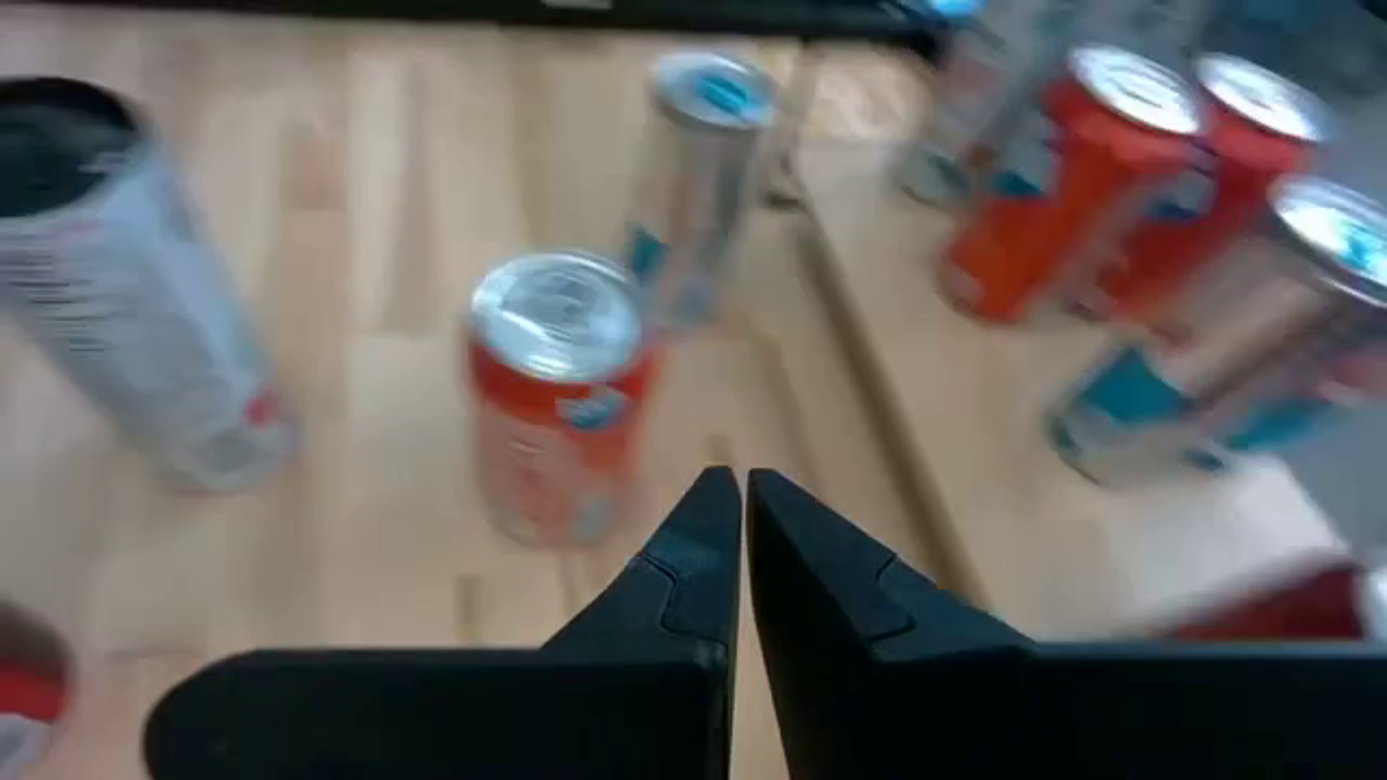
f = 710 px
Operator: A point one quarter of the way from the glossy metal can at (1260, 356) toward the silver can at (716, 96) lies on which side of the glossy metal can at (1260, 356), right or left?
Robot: Left.
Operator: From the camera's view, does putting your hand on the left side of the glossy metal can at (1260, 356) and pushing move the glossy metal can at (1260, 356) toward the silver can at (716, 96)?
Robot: No.
